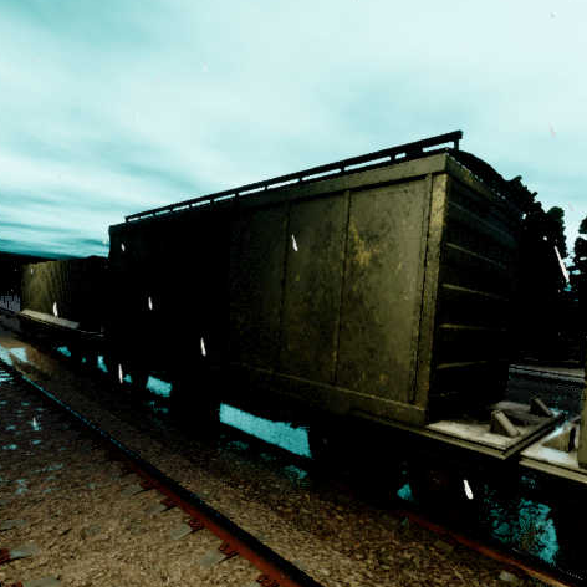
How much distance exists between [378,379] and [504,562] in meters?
2.56

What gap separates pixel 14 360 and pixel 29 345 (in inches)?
184

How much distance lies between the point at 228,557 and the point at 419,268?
4025mm

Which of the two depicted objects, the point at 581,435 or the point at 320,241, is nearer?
the point at 581,435

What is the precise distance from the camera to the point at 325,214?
6329 mm

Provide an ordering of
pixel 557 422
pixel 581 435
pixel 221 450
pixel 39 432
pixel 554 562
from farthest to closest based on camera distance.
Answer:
pixel 39 432, pixel 221 450, pixel 557 422, pixel 554 562, pixel 581 435

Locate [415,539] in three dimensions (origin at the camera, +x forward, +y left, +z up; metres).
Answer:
(4.72, -1.57, -3.12)

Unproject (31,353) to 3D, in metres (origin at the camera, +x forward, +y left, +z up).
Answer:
(18.41, 11.27, -2.70)

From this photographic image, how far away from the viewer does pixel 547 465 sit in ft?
12.2

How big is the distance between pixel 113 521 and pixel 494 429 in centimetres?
484

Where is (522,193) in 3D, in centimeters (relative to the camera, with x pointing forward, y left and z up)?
(3320, -1993, 860)

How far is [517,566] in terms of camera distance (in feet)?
13.5

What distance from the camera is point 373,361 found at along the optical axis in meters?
5.39

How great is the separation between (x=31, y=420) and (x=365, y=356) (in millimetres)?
7557

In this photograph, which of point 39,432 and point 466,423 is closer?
point 466,423

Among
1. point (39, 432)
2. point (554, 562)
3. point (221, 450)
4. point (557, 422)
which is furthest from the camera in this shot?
point (39, 432)

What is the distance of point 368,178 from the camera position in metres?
5.66

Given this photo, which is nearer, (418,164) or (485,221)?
(418,164)

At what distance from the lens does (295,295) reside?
6.67m

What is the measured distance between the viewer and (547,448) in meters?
4.10

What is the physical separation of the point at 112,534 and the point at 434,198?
18.4 ft

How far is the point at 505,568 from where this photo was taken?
4085 millimetres

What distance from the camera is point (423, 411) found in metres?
4.73
